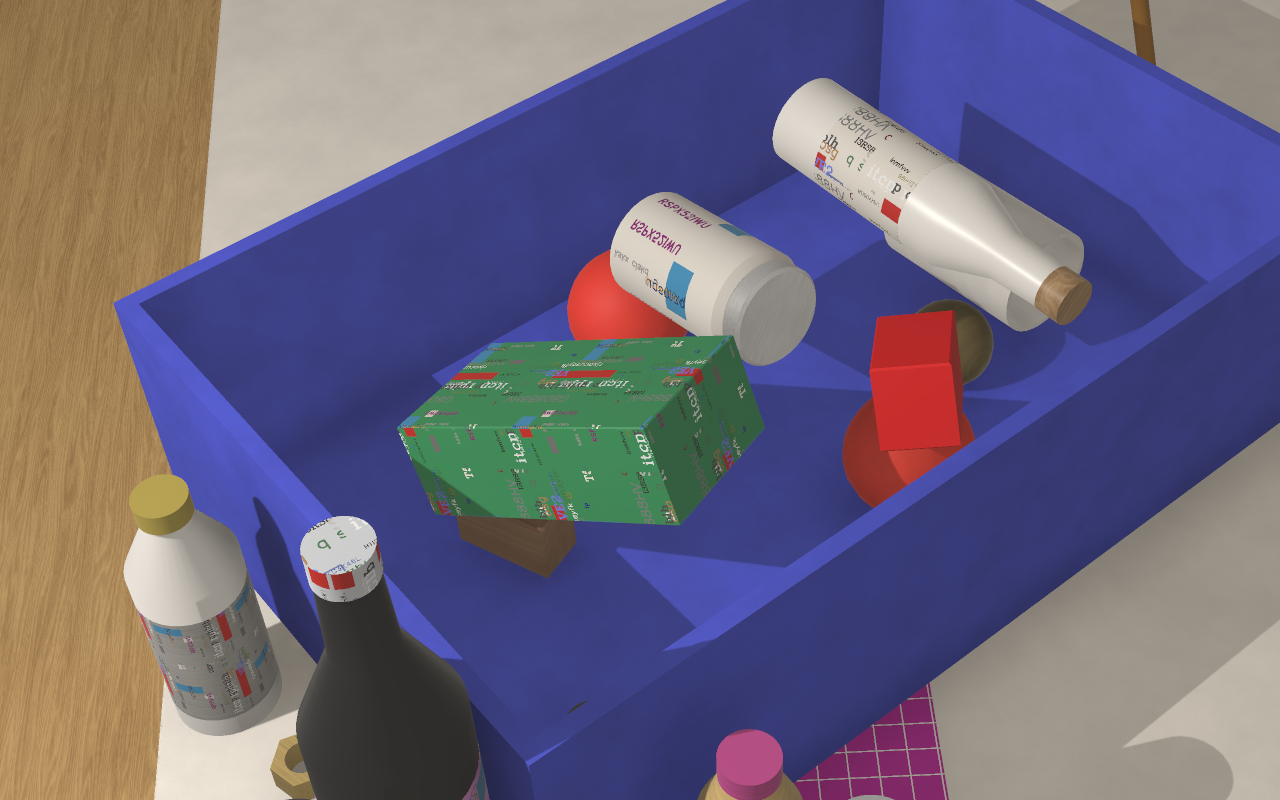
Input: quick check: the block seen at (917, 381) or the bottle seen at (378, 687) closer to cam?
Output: The bottle is nearer.
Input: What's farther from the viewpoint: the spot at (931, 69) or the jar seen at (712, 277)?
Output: Probably the spot at (931, 69).
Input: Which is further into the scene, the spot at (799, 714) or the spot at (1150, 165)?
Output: Probably the spot at (1150, 165).
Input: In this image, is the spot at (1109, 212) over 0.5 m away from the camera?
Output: Yes
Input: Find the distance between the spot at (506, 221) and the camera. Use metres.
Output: Roughly 1.164 m from the viewpoint.
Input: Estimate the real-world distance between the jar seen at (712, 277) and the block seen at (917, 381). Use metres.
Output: Estimated: 0.139 m.
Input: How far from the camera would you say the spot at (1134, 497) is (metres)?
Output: 1.050 m, roughly.
